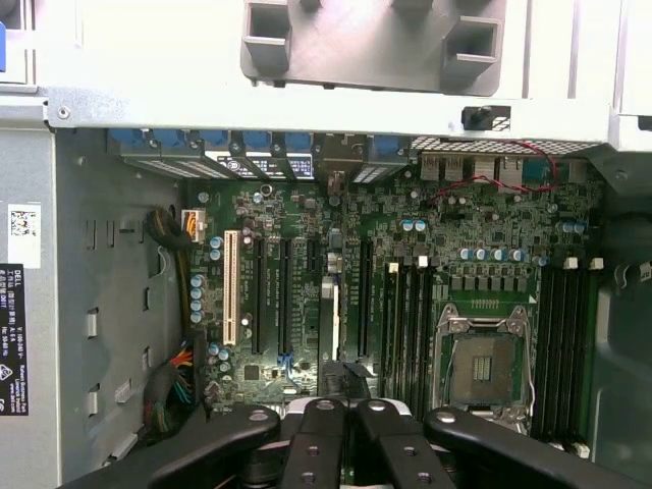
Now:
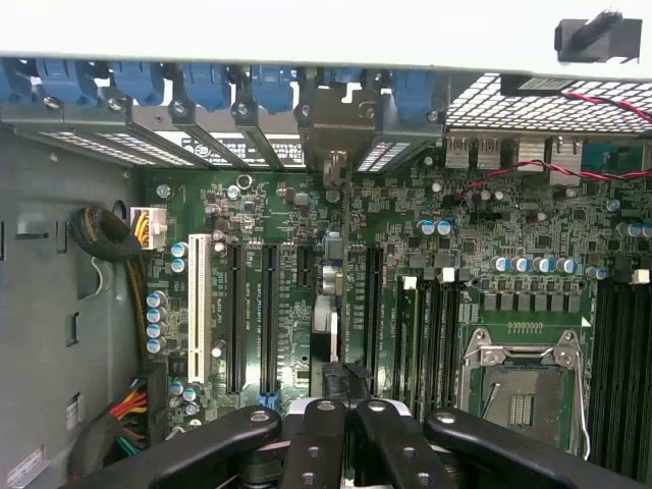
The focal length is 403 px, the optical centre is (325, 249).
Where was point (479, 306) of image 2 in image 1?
[448, 286]
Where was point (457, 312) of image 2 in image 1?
[431, 291]
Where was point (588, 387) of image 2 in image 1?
[534, 350]
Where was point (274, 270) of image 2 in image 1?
[289, 258]
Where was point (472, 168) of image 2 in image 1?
[441, 180]
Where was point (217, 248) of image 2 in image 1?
[246, 241]
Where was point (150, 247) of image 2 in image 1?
[196, 240]
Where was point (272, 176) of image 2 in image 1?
[287, 186]
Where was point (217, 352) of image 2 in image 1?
[245, 322]
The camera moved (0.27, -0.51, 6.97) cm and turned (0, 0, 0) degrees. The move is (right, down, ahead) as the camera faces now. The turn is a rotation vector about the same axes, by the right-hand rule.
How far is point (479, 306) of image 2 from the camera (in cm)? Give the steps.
Match in image 1: (448, 286)
Lens distortion: small
With the camera's turn undone = (448, 286) rotated by (0, 0, 0) degrees = (448, 286)
Parallax in x = 448 - 479 = -31 px
Pixels from centre = 448 - 325 = 123 px
Depth = (focal length × move right - pixels from centre × move ahead) / parallax = (403 × 0.27 - 123 × 6.97) / (-31) = (108.81 - 857.31) / (-31) = -748.5 / (-31) = 24.1 cm
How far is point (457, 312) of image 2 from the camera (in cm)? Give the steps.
Match in image 1: (431, 291)
Lens distortion: small
With the camera's turn undone = (431, 291) rotated by (0, 0, 0) degrees = (431, 291)
Parallax in x = 431 - 457 = -26 px
Pixels from centre = 431 - 325 = 106 px
Depth = (focal length × move right - pixels from centre × move ahead) / parallax = (403 × 0.27 - 106 × 6.97) / (-26) = (108.81 - 738.82) / (-26) = -630.01 / (-26) = 24.2 cm
